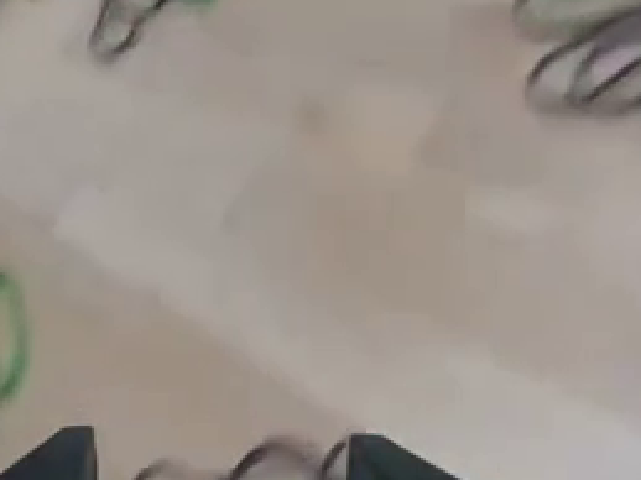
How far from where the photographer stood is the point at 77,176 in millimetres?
444

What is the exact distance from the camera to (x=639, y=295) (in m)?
0.302

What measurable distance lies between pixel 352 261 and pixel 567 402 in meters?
0.103

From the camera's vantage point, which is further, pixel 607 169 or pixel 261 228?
pixel 261 228

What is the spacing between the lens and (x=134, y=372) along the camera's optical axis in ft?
1.198

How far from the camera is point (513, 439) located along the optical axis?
0.292 meters

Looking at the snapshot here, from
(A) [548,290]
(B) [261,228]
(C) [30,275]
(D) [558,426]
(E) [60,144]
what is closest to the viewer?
(D) [558,426]

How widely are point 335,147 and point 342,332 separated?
0.305 feet

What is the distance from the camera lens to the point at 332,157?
380 millimetres

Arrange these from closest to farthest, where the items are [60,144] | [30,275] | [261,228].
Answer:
[261,228], [30,275], [60,144]

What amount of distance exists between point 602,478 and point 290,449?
110 millimetres

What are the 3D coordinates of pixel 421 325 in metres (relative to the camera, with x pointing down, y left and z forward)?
(0.034, -0.038, 0.325)

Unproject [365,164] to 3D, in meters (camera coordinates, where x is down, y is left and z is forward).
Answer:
(-0.033, -0.018, 0.371)

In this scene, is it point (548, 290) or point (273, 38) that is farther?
point (273, 38)

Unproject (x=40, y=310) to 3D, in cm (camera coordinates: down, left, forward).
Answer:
(3.6, 14.8, 40.8)

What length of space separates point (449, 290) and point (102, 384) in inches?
6.46

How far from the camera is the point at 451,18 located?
39.1cm

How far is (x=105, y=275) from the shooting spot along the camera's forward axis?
0.400 meters

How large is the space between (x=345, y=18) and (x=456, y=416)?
21.1cm

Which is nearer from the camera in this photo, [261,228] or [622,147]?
[622,147]

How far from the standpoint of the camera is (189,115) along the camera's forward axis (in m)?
0.430

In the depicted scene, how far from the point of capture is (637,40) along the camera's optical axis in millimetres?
349

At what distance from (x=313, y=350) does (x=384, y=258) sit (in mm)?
48
